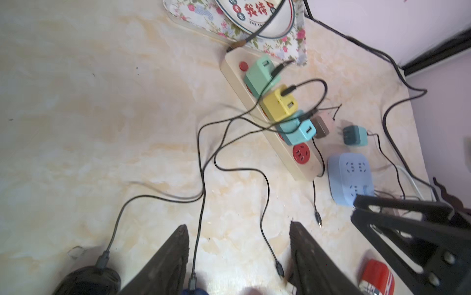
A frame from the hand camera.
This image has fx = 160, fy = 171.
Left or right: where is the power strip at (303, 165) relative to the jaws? Right.
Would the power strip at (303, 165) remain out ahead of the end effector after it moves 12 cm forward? Yes.
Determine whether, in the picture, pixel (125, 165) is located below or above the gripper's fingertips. Above.
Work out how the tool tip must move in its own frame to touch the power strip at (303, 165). Right 11.5 cm, down 7.3 cm, forward 17.4 cm.
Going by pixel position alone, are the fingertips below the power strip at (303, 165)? Yes.
